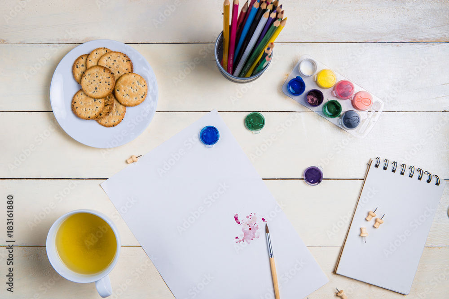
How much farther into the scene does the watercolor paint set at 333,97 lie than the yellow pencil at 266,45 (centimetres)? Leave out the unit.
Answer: 11.7
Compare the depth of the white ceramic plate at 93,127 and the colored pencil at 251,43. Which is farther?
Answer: white ceramic plate
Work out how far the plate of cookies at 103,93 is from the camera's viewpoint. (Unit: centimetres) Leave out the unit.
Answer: 49.4
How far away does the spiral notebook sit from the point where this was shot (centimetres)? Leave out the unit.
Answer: 53.9
